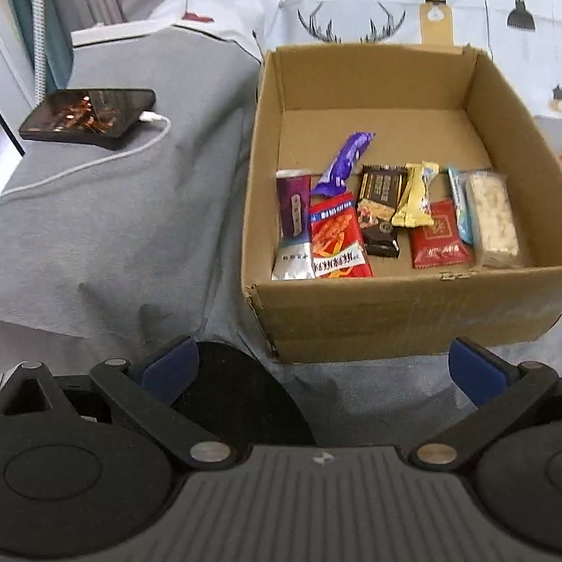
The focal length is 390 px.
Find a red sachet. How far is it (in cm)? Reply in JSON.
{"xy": [439, 236], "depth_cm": 36.7}
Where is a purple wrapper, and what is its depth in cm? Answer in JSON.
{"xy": [344, 160], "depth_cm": 41.3}
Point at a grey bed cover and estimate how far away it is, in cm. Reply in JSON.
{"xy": [92, 221], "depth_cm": 27.1}
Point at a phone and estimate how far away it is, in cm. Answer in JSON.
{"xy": [87, 117], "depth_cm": 30.9}
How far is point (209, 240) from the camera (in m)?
0.38
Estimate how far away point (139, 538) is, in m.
0.04
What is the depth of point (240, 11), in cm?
50.3
